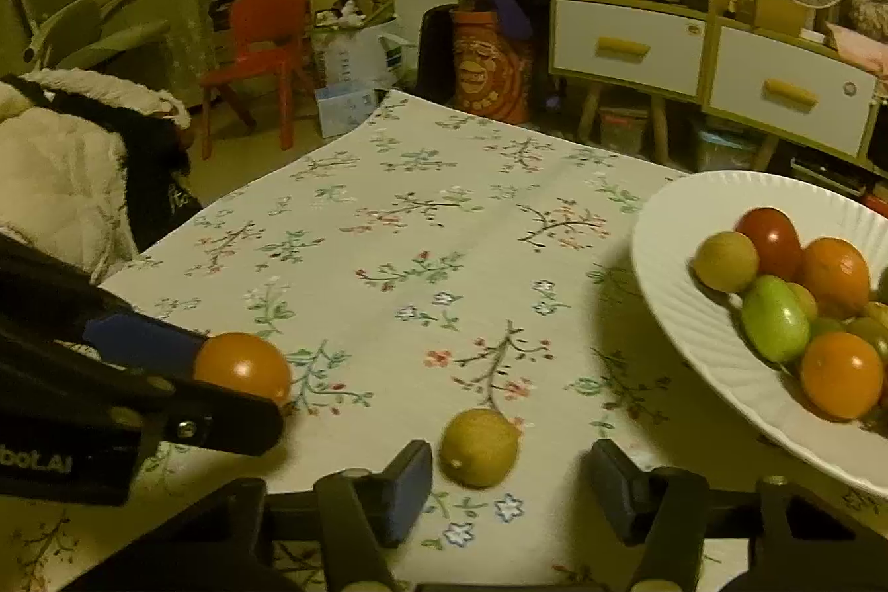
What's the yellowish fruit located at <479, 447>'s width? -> 2.6 cm
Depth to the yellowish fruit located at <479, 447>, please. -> 14.8 cm
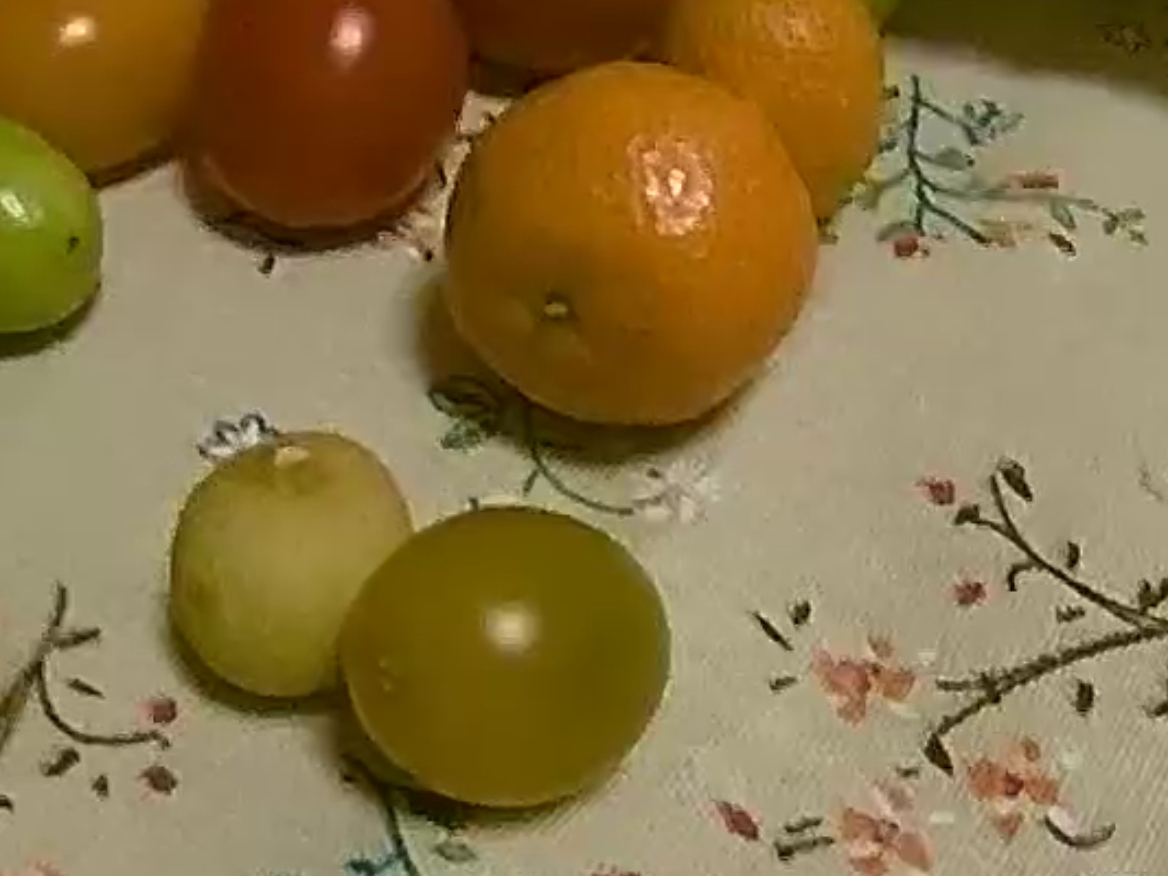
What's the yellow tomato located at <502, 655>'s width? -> 3.0 cm
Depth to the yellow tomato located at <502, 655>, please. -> 14.7 cm
